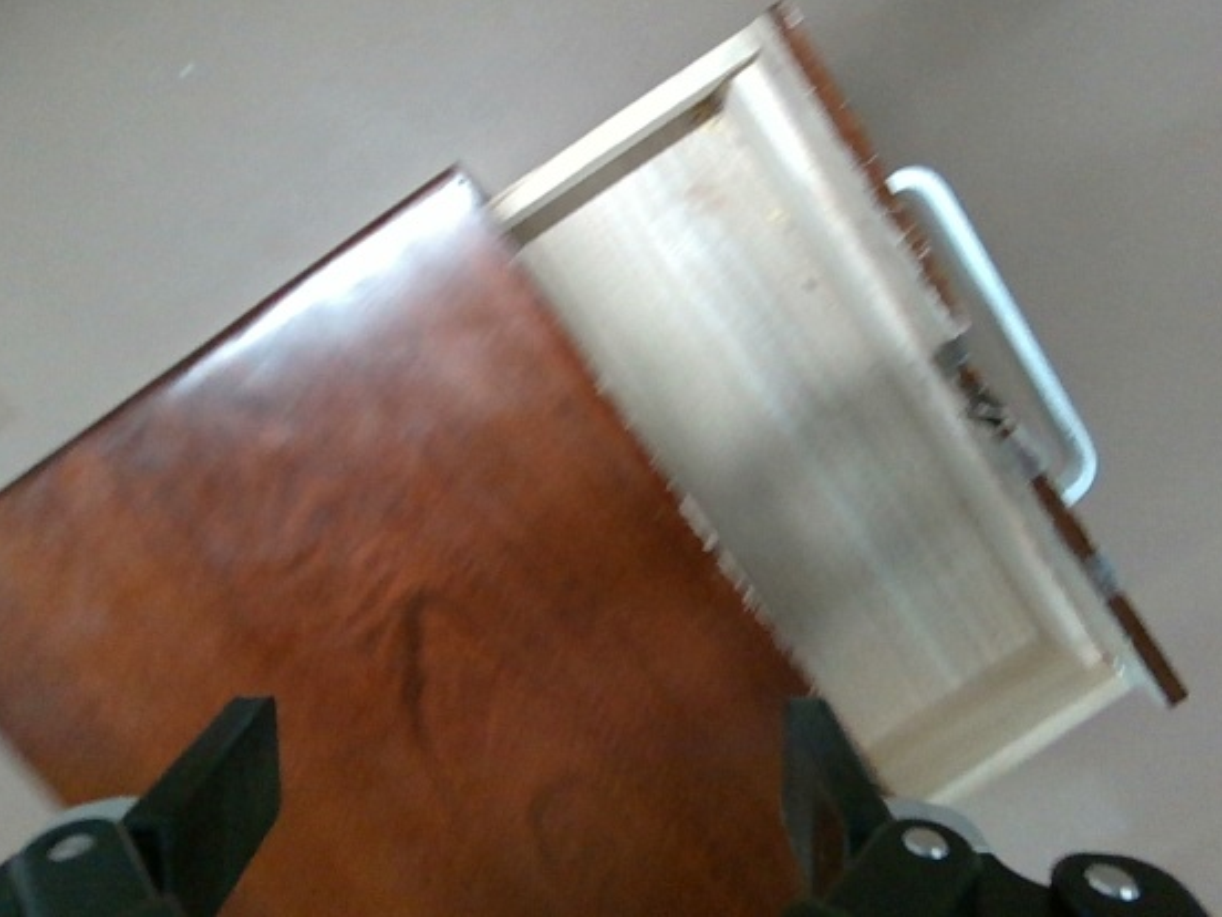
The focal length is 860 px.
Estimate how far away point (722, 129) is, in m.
0.376
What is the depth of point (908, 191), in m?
0.367
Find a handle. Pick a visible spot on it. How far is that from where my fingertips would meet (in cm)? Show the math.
Where the fingertips would meet: pixel (530, 719), depth ≈ 16.4 cm
Handle: pixel (924, 191), depth ≈ 37.0 cm
Forward = object depth - fingertip depth = 37.0 - 16.4 = 20.6 cm
Right of the fingertips ≈ 15.7 cm
Down from the fingertips ≈ -15.0 cm
Distance = √(forward² + right² + down²) = √(20.6² + 15.7² + (-15.0)²) = 29.9 cm
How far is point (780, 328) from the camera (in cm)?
39.0
